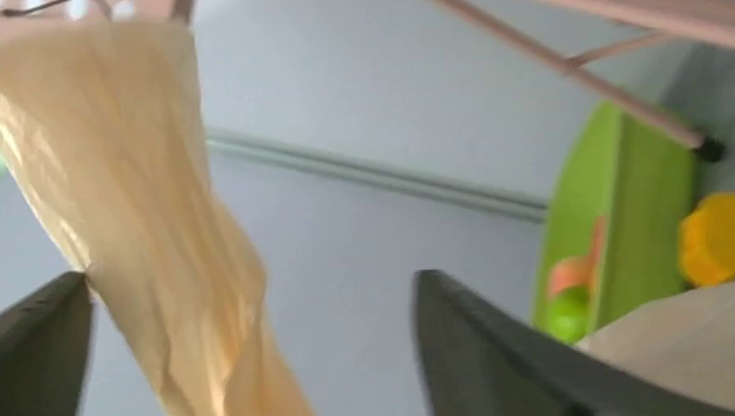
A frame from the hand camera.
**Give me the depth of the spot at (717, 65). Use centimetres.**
70.5

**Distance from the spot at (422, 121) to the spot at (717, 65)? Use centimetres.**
37.9

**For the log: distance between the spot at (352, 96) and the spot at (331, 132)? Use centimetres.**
9.4

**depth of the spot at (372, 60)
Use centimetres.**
91.0

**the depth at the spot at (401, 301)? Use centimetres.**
102.1

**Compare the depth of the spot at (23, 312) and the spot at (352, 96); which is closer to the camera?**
spot at (23, 312)

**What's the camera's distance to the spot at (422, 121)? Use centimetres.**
99.0

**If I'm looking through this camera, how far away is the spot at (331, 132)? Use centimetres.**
105.9

